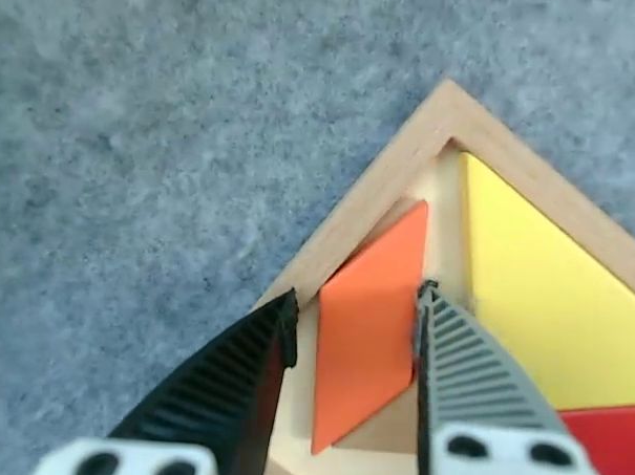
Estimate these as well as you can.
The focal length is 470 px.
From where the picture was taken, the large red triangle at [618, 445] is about 122 mm away.
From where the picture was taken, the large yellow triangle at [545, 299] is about 117 mm away.
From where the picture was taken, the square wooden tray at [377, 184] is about 116 mm away.
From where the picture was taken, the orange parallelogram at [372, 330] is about 120 mm away.
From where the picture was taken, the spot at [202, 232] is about 129 mm away.
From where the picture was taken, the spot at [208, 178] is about 126 mm away.
